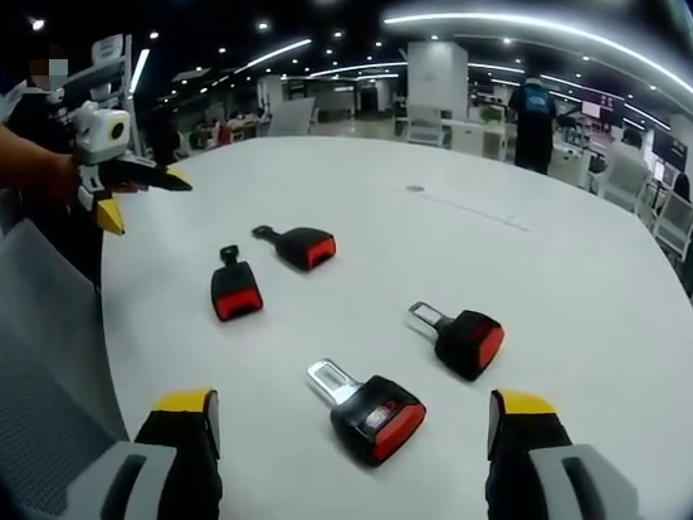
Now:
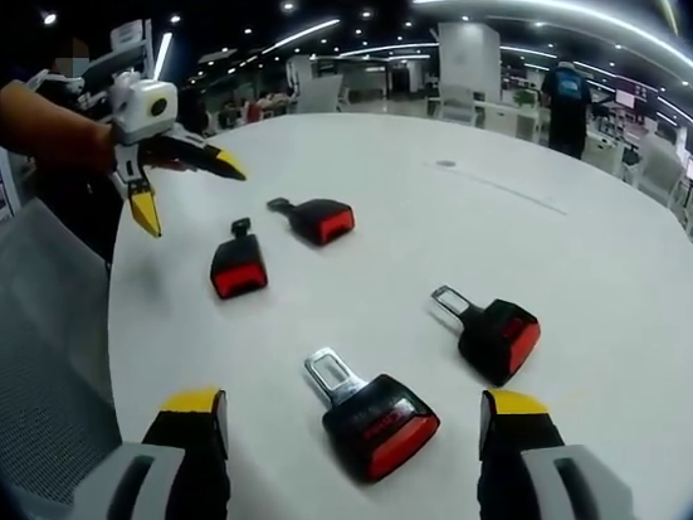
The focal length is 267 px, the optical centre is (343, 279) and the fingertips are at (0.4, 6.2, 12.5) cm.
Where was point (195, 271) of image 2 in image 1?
[192, 296]
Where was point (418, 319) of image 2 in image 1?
[398, 330]
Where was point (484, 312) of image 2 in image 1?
[455, 321]
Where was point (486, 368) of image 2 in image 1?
[457, 366]
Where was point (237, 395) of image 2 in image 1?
[248, 404]
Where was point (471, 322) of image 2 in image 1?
[443, 330]
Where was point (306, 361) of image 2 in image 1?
[307, 371]
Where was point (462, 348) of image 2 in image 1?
[437, 351]
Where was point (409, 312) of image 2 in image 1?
[389, 325]
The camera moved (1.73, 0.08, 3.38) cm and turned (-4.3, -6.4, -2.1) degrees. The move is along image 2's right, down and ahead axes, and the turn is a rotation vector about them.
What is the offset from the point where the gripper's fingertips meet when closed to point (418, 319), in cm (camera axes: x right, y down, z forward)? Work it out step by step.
In image 1: (398, 330)
Lens distortion: too large to triangulate
Depth ~ 19.9 cm
Right of the camera ~ 5.8 cm
Down from the camera ~ 3.1 cm
From the fingertips = (right, down, depth) - fingertips = (5.8, 3.1, 19.9) - (0.4, 6.2, 12.5) = (5.4, -3.1, 7.4) cm
If I closed now, would that point be between the fingertips? no
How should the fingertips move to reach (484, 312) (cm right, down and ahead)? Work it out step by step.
In image 1: (455, 321)
Lens distortion: too large to triangulate
Depth ~ 16.6 cm
Right of the camera ~ 9.8 cm
Down from the camera ~ 2.4 cm
From the fingertips = (right, down, depth) - fingertips = (9.8, 2.4, 16.6) - (0.4, 6.2, 12.5) = (9.4, -3.8, 4.1) cm
If I closed now, would that point be between the fingertips? no
